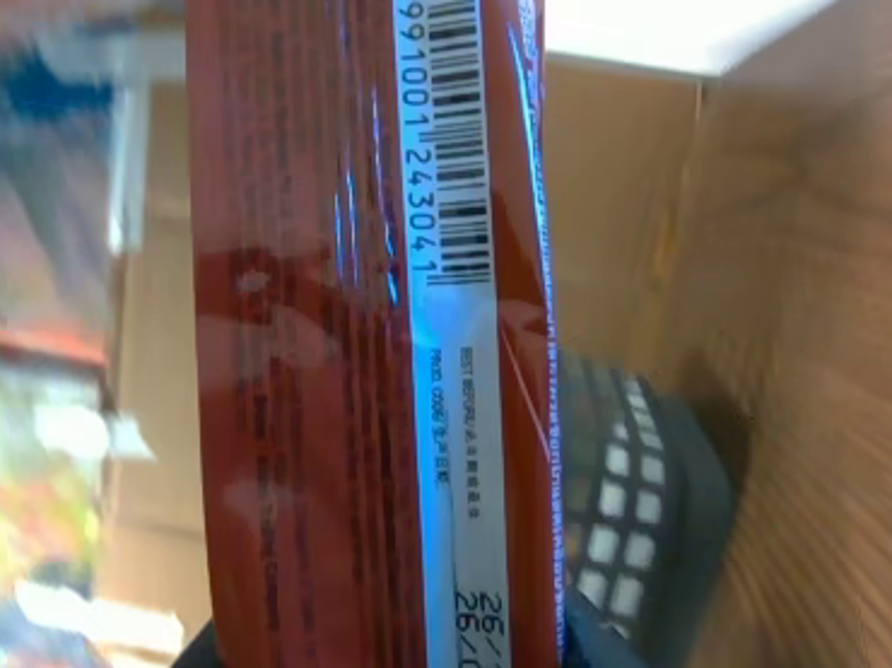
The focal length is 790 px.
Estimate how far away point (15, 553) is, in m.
1.03
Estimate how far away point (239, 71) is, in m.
0.08
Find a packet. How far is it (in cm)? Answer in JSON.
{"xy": [374, 314], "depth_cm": 7.3}
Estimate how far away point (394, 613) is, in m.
0.07
